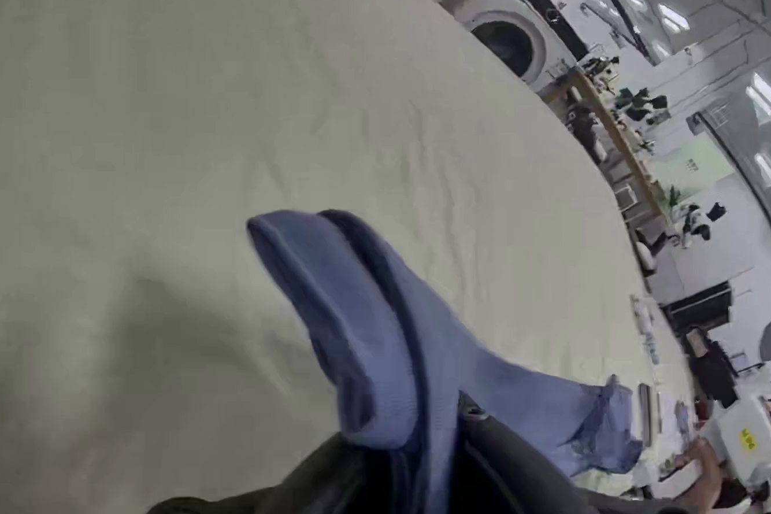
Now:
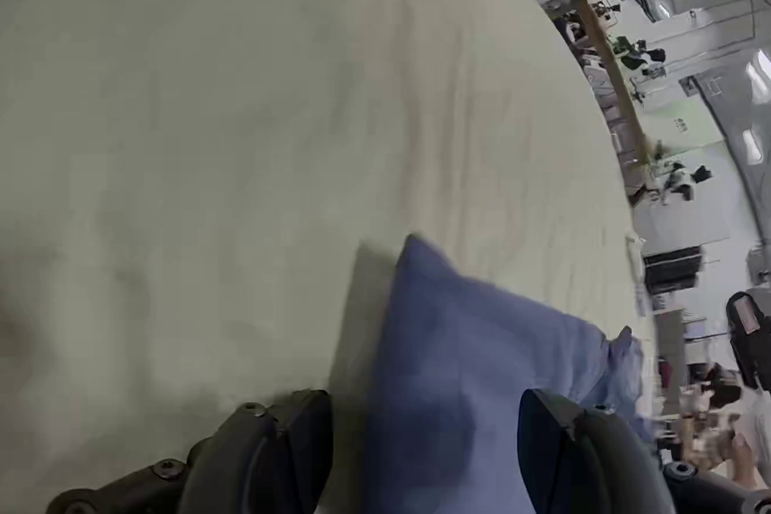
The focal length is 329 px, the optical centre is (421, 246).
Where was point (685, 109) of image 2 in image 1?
[694, 149]
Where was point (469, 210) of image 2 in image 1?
[486, 316]
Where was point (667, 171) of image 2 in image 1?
[683, 214]
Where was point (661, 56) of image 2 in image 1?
[663, 102]
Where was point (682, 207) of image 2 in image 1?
[703, 247]
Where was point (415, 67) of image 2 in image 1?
[451, 238]
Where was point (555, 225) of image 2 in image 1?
[549, 309]
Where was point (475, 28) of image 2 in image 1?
[485, 179]
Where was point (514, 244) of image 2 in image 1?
[516, 330]
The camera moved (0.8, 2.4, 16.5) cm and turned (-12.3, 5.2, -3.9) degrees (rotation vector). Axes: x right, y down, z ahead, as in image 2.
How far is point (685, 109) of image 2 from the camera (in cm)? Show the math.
Match in image 1: (694, 149)
Lens distortion: too large to triangulate
Estimated depth ~ 393.9 cm
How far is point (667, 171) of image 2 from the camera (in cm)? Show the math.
Match in image 1: (683, 214)
Lens distortion: too large to triangulate
Estimated depth ~ 336.3 cm
